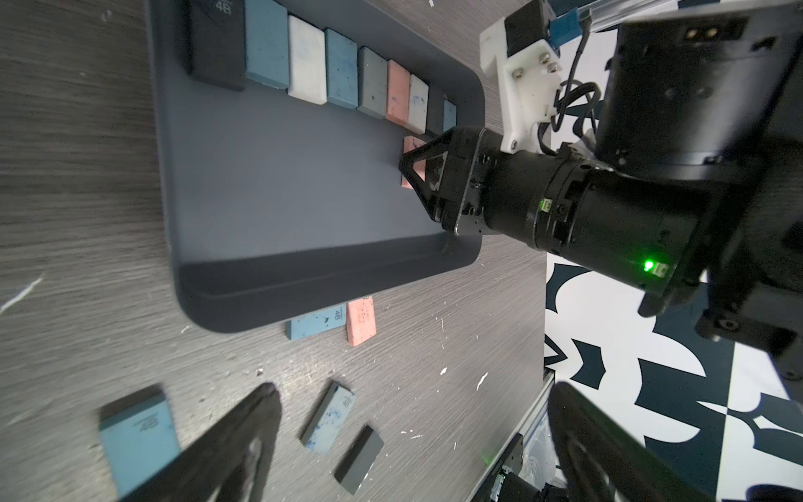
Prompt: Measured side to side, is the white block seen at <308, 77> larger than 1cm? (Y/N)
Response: Y

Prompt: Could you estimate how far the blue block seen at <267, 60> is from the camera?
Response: 16.8cm

